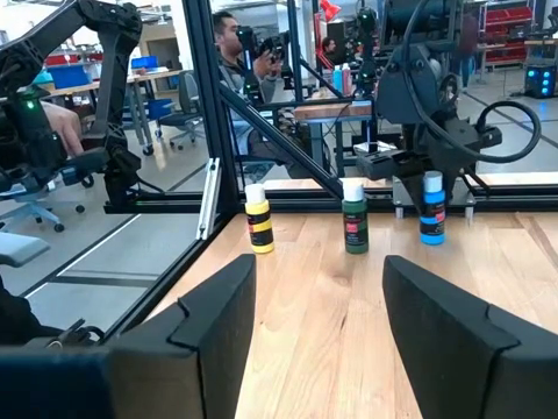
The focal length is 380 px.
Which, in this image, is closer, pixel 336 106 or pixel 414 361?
pixel 414 361

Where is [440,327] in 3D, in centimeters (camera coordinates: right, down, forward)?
(3.2, 2.4, 7.5)

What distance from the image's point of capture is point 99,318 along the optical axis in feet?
6.005

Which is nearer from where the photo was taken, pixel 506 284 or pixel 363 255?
pixel 506 284

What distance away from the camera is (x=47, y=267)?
240.6cm

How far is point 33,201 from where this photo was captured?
125.34 inches

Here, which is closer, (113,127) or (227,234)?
(227,234)

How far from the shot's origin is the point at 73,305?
1.973 meters

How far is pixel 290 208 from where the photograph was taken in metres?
0.689

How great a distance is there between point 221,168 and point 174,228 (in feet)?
7.089

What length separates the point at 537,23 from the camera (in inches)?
194.99

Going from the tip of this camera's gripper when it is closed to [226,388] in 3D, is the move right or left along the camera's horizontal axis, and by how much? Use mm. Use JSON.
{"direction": "left", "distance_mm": 24}

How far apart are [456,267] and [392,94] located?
228 mm

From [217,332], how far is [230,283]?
0.017 meters

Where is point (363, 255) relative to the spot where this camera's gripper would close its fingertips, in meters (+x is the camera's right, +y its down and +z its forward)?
(0.103, 0.045, 0.410)

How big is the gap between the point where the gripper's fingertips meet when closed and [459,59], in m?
0.403

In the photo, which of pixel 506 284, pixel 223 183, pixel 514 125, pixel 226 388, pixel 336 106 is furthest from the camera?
pixel 514 125

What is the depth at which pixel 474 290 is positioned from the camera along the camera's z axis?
1.377 ft

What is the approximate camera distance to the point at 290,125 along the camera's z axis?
199.7cm

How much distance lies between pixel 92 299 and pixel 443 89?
2.056 metres

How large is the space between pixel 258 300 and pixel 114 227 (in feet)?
8.994

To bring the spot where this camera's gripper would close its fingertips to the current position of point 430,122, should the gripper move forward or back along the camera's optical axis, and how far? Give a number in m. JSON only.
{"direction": "forward", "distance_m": 0.295}

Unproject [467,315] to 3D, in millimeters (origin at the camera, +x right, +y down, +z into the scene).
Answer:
(35, 20, 69)

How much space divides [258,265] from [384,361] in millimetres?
233

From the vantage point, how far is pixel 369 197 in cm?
64.5

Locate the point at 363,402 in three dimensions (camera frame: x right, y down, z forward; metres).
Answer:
(0.069, 0.157, 0.306)

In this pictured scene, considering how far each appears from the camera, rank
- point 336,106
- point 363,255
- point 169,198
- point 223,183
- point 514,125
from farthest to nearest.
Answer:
point 514,125 → point 336,106 → point 169,198 → point 223,183 → point 363,255
